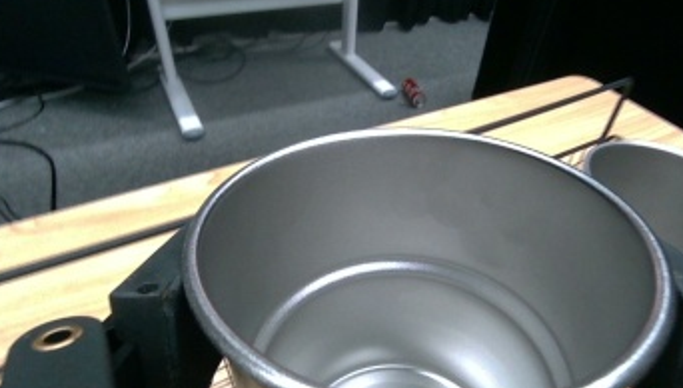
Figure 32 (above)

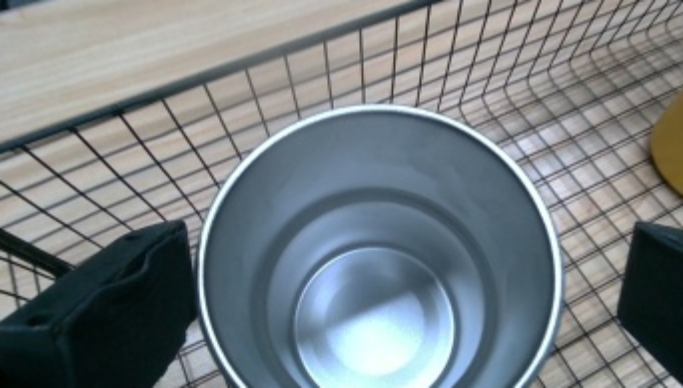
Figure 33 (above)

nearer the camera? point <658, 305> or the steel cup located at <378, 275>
point <658, 305>
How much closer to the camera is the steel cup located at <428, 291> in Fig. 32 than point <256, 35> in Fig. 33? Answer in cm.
13.0 cm
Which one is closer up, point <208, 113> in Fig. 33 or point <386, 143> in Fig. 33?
point <386, 143> in Fig. 33
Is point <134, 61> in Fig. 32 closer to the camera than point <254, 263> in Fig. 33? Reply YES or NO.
NO
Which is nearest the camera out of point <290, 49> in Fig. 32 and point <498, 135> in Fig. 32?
point <498, 135> in Fig. 32
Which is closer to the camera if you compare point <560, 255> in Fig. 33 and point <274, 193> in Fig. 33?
point <560, 255> in Fig. 33
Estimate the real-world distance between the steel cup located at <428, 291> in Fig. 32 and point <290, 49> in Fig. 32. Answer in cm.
204.4 cm
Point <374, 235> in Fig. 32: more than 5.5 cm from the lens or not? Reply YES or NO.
YES
